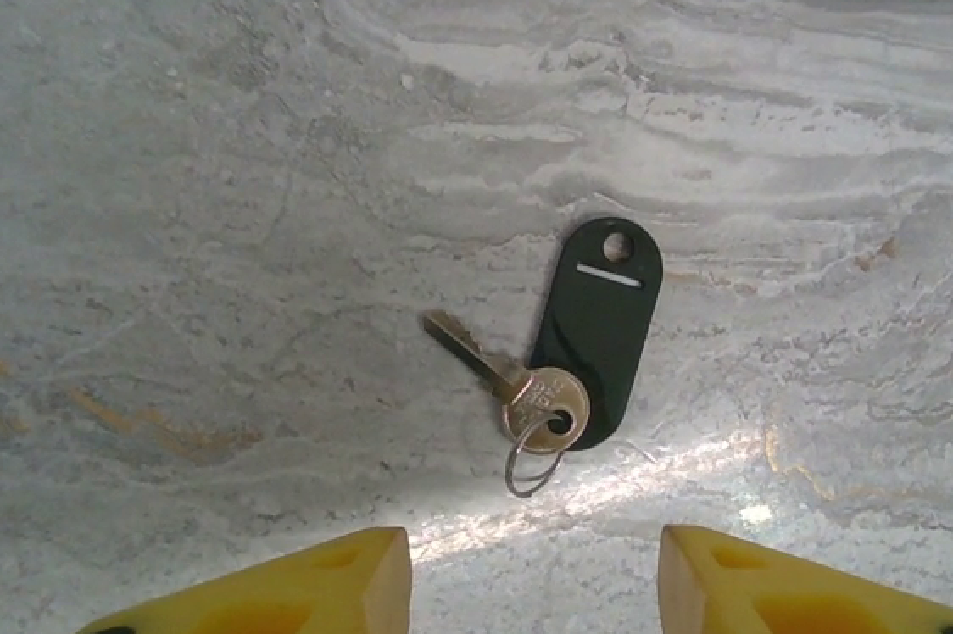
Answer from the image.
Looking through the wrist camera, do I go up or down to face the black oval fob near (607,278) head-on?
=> Up.
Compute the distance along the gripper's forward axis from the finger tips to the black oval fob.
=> 2.3 inches.
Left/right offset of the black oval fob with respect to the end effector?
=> 0.6 inches to the right.
